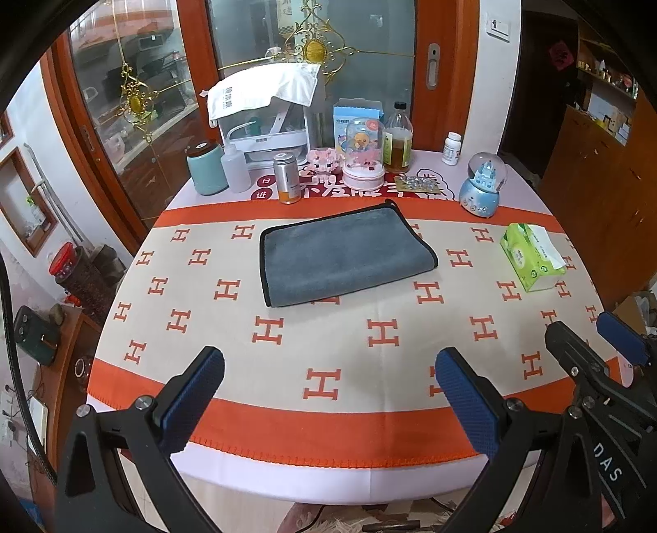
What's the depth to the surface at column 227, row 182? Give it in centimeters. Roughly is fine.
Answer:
The depth is 62 centimeters.
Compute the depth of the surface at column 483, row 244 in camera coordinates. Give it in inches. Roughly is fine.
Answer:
18 inches from the camera.
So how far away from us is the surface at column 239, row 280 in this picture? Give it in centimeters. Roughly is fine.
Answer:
Approximately 44 centimeters.
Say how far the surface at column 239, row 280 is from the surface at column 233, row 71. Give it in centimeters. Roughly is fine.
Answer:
I'd say 67 centimeters.
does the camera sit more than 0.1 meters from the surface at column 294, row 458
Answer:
Yes.
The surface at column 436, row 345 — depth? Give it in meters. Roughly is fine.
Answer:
Its depth is about 0.35 meters.
